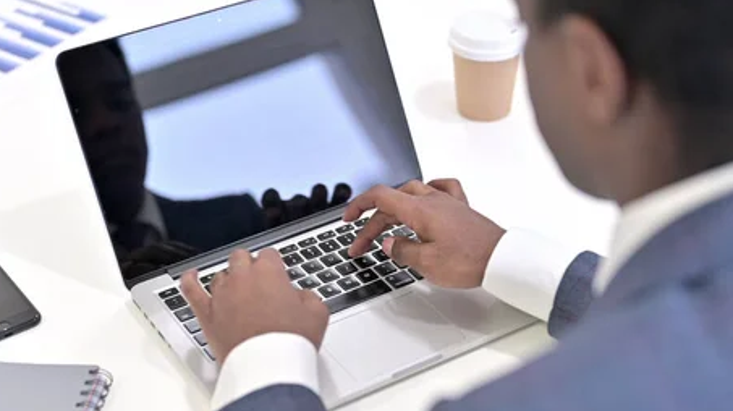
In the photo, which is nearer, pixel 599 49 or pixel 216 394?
pixel 599 49

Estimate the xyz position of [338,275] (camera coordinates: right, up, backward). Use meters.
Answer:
(-0.02, -0.06, -0.87)

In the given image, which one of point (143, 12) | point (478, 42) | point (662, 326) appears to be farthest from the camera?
point (143, 12)

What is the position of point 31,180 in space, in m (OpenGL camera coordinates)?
(-0.33, 0.02, -1.03)

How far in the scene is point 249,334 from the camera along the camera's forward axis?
0.74 m

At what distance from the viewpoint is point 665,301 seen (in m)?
0.45

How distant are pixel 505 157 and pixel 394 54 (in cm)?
25

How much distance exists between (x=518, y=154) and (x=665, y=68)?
1.87 ft

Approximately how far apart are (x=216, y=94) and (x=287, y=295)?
220 millimetres

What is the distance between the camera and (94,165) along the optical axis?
33.1 inches

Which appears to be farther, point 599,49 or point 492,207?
point 492,207

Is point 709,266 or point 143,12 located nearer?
point 709,266

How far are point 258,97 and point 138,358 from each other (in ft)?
0.83

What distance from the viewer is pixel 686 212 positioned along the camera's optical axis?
0.49 meters

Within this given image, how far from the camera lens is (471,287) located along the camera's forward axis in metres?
0.85

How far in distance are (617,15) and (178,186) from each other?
47 cm

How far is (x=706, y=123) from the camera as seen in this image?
1.65 ft

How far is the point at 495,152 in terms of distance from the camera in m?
1.07

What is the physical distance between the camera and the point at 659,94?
506 mm

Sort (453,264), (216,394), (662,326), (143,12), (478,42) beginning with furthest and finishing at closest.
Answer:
1. (143,12)
2. (478,42)
3. (453,264)
4. (216,394)
5. (662,326)

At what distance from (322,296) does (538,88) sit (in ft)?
1.07

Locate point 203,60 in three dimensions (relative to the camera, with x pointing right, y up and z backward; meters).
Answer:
(-0.14, 0.12, -0.90)

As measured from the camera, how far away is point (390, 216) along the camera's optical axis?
0.89 m
